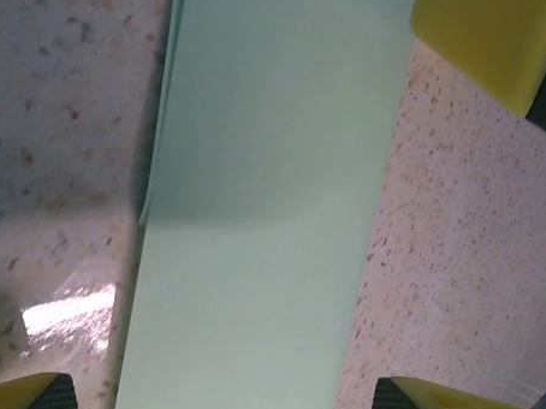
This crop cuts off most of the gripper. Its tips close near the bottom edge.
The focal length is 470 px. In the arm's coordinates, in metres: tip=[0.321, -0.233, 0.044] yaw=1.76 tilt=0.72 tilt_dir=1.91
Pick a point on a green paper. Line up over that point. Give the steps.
Green paper: at (291, 59)
Going straight down, the gripper lands at: (136, 323)
Offset right in the image ≈ 0.050 m
Offset up in the image ≈ 0.062 m
Image right, in the arm's axes = (cos(yaw), sin(yaw)) = (cos(1.76), sin(1.76)) = (-0.188, 0.982)
Image up, in the arm's axes = (-sin(yaw), cos(yaw)) = (-0.982, -0.188)
Move = offset right × image right + offset up × image up = 0.050 × (-0.188, 0.982) + 0.062 × (-0.982, -0.188) = (-0.070, 0.037) m
Goal = tip + move = (0.321, -0.233) + (-0.070, 0.037) = (0.251, -0.196) m
Distance to move = √((-0.070)² + 0.037²) = 0.079 m
Already lined up (within 0.02 m)? 0.079 ≥ 0.02, so no
